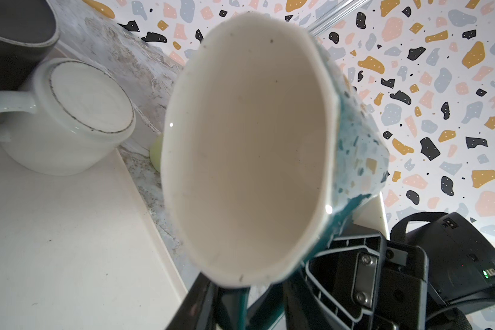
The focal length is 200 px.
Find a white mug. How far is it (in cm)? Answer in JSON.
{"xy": [68, 121], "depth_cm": 15.5}
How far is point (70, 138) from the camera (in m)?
0.162
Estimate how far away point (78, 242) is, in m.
0.199
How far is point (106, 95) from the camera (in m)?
0.194
